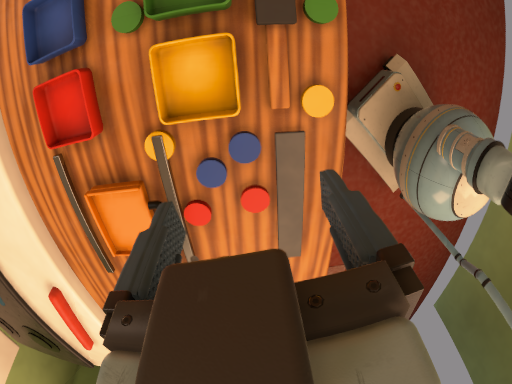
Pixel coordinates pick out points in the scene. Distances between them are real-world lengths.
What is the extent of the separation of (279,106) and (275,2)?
0.158m

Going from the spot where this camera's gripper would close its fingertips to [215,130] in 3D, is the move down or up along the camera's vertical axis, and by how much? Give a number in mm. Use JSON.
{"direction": "up", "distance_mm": 107}

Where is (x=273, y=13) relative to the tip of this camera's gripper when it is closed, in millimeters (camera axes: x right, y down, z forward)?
(29, -250, 115)

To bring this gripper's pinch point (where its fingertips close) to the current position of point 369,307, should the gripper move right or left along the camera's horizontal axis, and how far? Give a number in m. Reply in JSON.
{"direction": "right", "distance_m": 0.036}

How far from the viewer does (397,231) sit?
175.0cm

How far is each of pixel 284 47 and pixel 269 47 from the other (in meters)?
0.022

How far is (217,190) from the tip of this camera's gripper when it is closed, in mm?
289

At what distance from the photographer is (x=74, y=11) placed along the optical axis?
0.227 meters

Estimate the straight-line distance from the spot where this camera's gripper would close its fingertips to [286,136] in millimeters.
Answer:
255

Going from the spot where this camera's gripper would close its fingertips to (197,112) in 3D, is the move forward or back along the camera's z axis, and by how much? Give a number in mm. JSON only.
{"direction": "forward", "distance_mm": 202}

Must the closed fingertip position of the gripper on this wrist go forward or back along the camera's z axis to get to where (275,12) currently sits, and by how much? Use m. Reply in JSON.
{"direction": "forward", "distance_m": 0.114}

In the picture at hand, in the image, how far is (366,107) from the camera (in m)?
1.046

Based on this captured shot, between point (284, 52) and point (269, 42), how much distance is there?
26 millimetres

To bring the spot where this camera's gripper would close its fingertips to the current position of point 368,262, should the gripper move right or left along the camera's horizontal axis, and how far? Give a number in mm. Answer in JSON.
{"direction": "right", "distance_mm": 49}

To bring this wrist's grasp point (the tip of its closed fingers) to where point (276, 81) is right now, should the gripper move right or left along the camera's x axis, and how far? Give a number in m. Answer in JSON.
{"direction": "right", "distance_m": 0.035}

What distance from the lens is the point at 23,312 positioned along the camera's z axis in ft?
2.151

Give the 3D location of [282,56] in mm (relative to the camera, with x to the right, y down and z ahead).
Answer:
(38, -196, 318)

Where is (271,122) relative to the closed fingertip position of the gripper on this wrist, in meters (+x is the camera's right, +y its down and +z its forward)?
(0.030, -0.119, 0.224)

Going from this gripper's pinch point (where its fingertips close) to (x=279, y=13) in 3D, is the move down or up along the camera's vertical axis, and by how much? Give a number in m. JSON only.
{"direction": "up", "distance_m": 0.251}

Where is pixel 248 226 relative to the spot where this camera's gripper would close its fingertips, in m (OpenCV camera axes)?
(-0.010, 0.061, 0.326)
